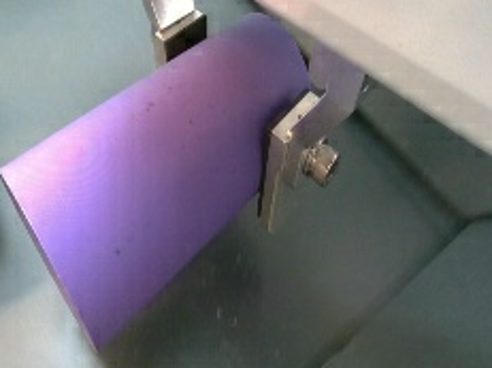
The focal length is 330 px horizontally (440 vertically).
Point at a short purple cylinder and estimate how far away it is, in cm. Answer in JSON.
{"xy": [122, 198], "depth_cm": 9.9}
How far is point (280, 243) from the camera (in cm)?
16.8
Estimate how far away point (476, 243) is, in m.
0.157
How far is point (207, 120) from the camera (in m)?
0.112
